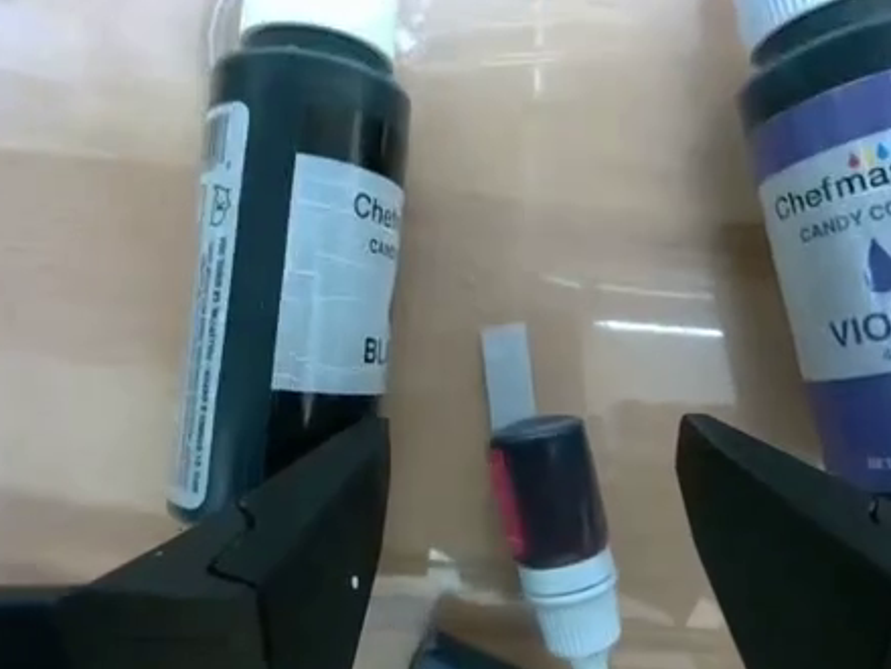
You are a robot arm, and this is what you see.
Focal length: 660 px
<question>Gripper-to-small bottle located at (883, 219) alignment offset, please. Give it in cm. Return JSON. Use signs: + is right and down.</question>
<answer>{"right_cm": 5.5, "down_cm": -3.6}</answer>
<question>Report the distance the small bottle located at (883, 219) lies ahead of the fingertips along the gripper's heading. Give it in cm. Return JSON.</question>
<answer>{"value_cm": 1.2}</answer>
